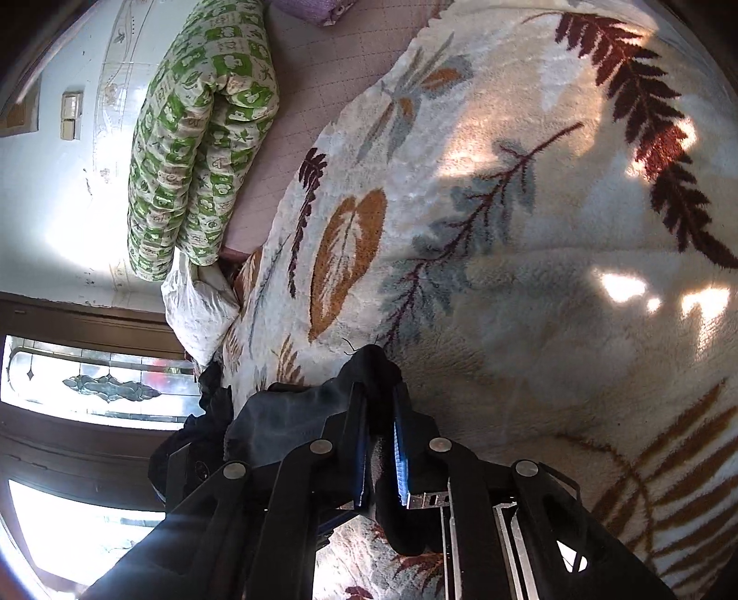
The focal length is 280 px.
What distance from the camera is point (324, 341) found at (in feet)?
0.939

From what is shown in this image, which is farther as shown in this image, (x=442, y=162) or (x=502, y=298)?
(x=442, y=162)

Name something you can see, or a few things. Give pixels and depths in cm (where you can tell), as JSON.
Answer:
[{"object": "glazed door", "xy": [92, 383]}, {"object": "green-and-white quilt", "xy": [199, 138], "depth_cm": 24.8}, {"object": "pants", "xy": [370, 368]}, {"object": "white bag", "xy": [199, 309], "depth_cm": 60.3}, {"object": "blanket", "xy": [531, 231], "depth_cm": 12.7}]

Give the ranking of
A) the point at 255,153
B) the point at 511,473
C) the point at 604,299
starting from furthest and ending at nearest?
the point at 255,153 > the point at 604,299 > the point at 511,473

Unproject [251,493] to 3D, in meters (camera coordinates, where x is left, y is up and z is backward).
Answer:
(0.036, -0.050, -0.064)

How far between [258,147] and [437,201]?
0.316 meters

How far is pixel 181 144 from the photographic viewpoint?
231 mm

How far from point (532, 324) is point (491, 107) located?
0.149 metres

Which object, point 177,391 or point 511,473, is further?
point 177,391

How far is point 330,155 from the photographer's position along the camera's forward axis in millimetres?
341

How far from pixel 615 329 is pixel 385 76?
36.2 centimetres

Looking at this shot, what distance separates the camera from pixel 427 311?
18.3 centimetres

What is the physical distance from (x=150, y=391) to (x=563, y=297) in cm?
156.7

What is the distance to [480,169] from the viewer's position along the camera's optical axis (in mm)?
153

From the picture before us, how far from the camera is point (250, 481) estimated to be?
0.217ft

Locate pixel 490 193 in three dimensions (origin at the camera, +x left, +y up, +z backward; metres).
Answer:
(-0.067, 0.073, -0.147)

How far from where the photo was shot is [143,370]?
3.426 feet

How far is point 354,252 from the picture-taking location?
0.855ft
